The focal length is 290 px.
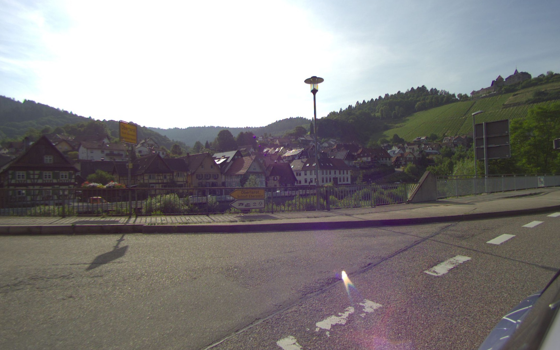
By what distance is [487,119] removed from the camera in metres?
19.4

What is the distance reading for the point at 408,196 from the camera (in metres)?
13.5

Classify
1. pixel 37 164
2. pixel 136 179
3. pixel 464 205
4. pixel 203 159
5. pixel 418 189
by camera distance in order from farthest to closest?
pixel 203 159, pixel 136 179, pixel 37 164, pixel 418 189, pixel 464 205

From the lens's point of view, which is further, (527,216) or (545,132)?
(545,132)

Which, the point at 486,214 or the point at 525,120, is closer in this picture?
the point at 486,214

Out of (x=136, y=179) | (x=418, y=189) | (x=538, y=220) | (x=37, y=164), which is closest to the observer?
(x=538, y=220)

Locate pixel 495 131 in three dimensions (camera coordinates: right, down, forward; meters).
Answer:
(13.89, -2.74, 19.22)

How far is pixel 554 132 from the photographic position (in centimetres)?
3836

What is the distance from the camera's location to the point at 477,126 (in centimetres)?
1855

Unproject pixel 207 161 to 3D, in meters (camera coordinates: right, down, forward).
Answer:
(-19.11, -3.27, 76.71)

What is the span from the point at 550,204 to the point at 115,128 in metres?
15.9

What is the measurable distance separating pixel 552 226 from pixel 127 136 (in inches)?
494

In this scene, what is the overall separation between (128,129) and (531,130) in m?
51.3

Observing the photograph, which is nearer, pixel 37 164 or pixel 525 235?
pixel 525 235

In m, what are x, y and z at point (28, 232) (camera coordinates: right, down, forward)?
(-6.65, 1.46, 7.72)

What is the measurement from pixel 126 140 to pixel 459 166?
41319mm

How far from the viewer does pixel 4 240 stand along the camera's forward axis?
6.81m

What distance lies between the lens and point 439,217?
30.6 ft

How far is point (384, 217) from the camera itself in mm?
8924

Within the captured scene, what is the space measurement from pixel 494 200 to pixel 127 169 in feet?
227

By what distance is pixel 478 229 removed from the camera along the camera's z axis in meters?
7.76

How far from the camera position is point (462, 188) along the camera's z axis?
16473mm

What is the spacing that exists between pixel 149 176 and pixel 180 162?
25.1 feet
